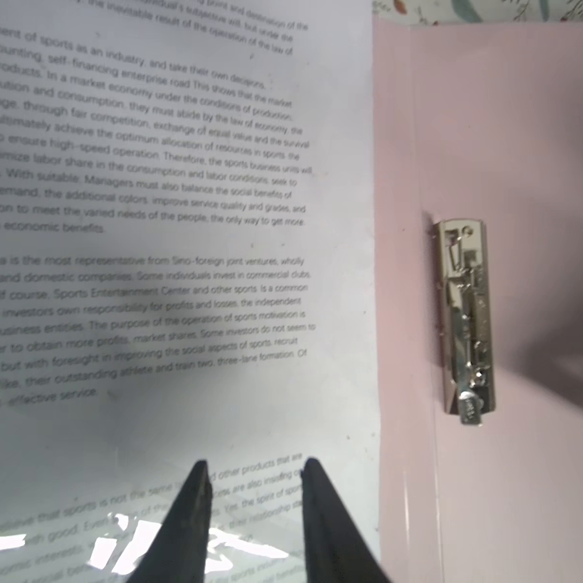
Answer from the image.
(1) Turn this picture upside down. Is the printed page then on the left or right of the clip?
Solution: right
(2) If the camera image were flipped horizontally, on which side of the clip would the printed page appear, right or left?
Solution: right
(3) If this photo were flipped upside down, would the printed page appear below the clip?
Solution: yes
